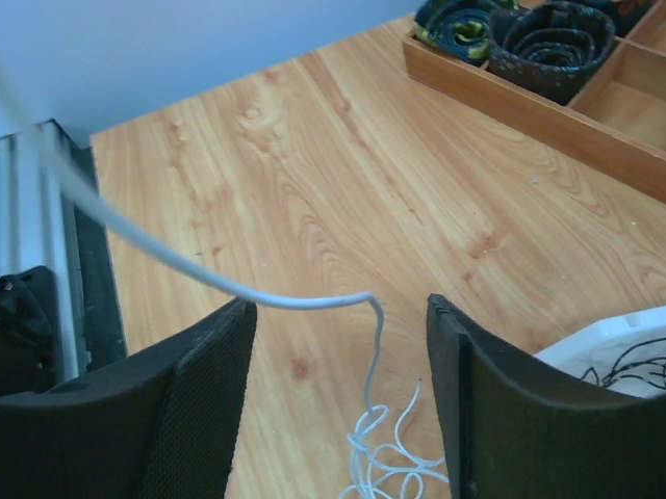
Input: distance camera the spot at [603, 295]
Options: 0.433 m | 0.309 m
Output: 0.309 m
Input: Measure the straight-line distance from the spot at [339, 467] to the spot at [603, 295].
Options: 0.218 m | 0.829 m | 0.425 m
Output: 0.218 m
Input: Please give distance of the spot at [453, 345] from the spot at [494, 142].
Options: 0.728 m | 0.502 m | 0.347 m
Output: 0.347 m
